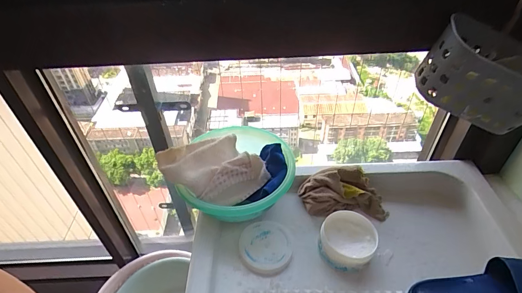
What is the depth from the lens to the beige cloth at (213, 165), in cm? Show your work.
Edge pixels: (167, 180), (261, 158)
Real size across the line of sight ≈ 17.6 cm
Size in pixels = √((261 − 167)² + (180 − 158)²) = 97 px
Focal length ≈ 320 px
Distance from the camera = focal length × real size / size in pixels = 320 × 17.6 / 97 = 58.1 cm
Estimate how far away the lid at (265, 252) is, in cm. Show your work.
Edge pixels: (265, 220), (265, 276)
Real size across the line of sight ≈ 9.9 cm
Size in pixels = 276 − 220 = 56 px
Distance from the camera = focal length × real size / size in pixels = 320 × 9.9 / 56 = 56.6 cm
